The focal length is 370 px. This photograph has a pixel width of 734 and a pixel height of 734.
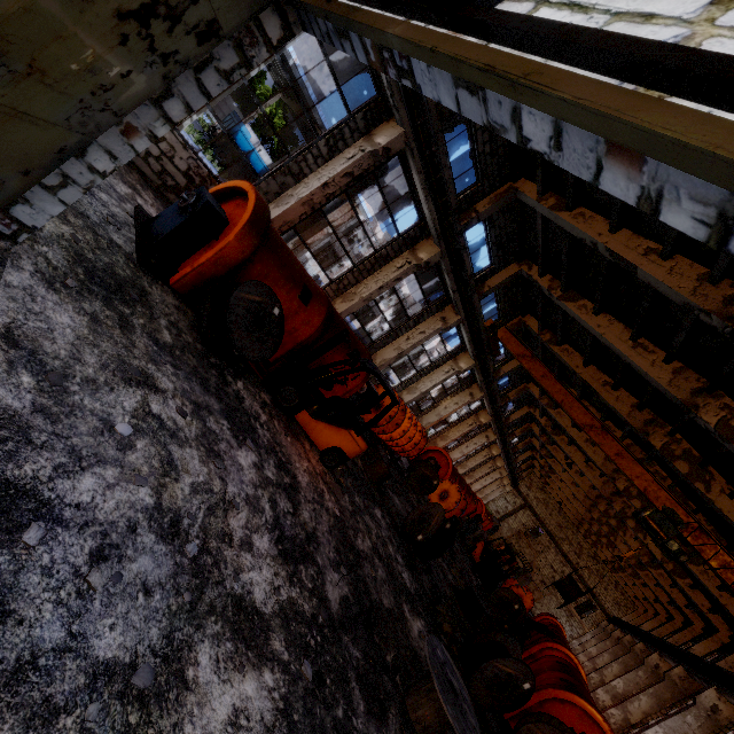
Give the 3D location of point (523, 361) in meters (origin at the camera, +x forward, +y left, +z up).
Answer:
(18.73, -7.99, 0.26)

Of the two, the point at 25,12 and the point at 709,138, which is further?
the point at 25,12

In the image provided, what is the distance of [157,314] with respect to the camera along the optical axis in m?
6.11

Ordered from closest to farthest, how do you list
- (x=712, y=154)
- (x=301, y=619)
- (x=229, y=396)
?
1. (x=712, y=154)
2. (x=301, y=619)
3. (x=229, y=396)

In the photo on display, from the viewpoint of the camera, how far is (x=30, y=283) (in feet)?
13.1

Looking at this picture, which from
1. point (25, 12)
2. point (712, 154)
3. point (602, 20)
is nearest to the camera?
point (712, 154)

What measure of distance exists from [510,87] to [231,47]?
3.50m

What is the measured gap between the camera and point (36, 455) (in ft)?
9.75

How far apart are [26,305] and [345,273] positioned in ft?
36.2

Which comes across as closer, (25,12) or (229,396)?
(25,12)

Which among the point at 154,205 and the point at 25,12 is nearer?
the point at 25,12

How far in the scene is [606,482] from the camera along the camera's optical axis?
27.2m

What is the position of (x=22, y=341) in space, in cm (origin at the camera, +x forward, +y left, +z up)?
(348, 327, 24)

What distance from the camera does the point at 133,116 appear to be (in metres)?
3.69

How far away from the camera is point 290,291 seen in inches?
331

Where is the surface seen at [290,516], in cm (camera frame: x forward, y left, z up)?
(602, 125, -245)

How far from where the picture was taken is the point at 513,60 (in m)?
1.50

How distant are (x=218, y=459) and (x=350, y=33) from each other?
485cm

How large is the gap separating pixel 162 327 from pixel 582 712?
1343 cm

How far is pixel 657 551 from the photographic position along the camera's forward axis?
24359 millimetres

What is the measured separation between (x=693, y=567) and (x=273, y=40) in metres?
28.8

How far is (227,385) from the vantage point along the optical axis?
6.82 m

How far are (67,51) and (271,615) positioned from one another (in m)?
5.67
